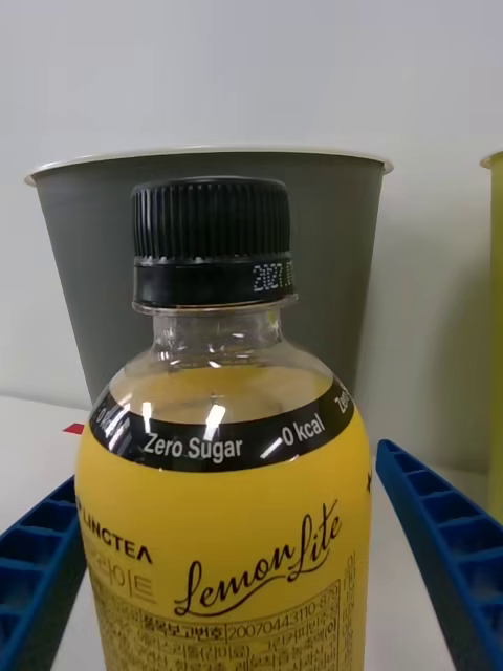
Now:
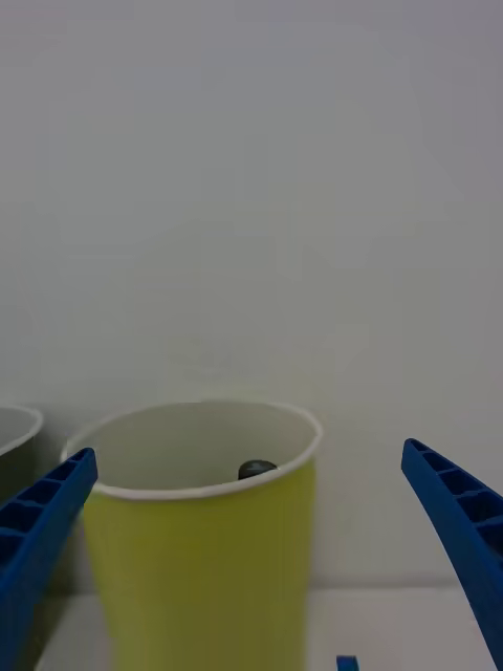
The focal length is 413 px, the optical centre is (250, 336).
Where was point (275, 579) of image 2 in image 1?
out of view
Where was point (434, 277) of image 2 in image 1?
out of view
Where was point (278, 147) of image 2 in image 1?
out of view
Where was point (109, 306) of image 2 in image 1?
out of view
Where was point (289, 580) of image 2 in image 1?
out of view
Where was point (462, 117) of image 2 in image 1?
out of view
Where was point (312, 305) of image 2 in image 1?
out of view
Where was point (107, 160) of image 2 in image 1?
out of view
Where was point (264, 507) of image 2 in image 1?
out of view
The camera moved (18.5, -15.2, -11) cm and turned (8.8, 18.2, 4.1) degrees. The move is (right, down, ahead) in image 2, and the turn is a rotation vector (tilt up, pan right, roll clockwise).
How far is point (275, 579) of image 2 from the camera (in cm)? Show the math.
In image 1: out of view, so can't triangulate
Depth by eye ≈ 27.9 cm
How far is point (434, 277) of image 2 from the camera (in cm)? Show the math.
In image 1: out of view, so can't triangulate
Depth by eye ≈ 41.2 cm
